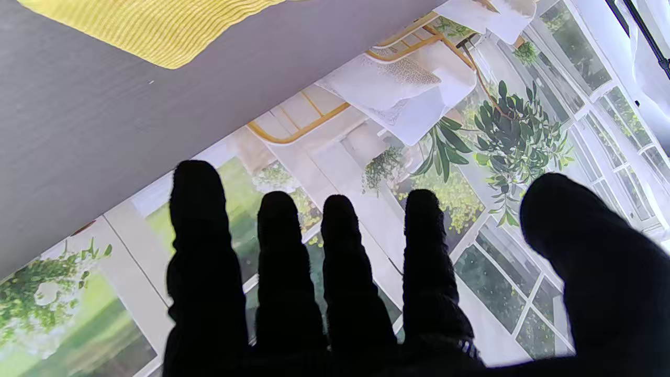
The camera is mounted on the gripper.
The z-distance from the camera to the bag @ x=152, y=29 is 18.6 cm.
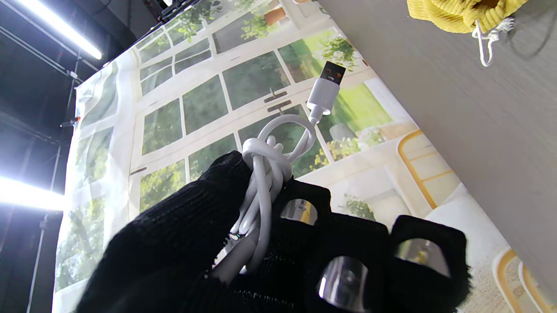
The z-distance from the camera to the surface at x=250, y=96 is 68.7 cm.
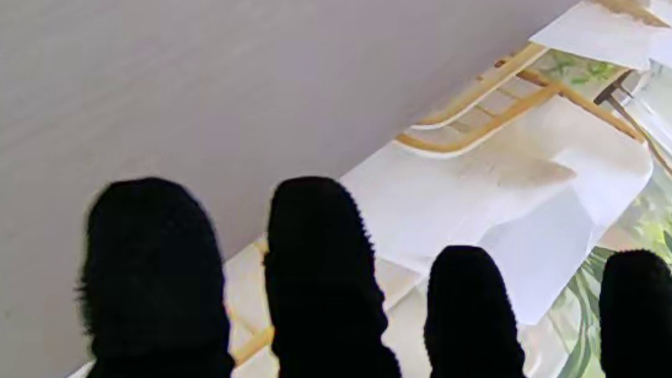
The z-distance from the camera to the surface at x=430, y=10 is 49.1 cm.
